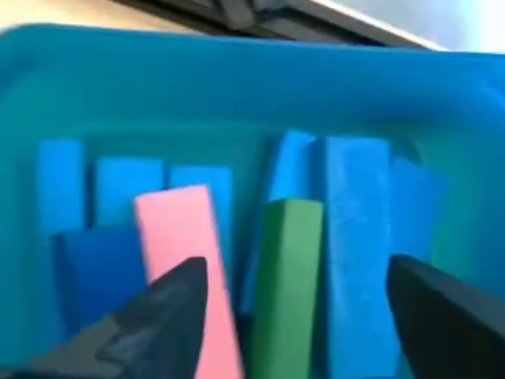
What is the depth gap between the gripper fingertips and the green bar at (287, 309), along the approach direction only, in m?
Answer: 0.030 metres
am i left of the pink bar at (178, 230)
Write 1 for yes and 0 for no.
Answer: 0
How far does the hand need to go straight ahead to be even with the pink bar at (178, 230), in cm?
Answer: 4.0 centimetres
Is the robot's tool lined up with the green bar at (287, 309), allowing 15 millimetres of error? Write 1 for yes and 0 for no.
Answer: 0
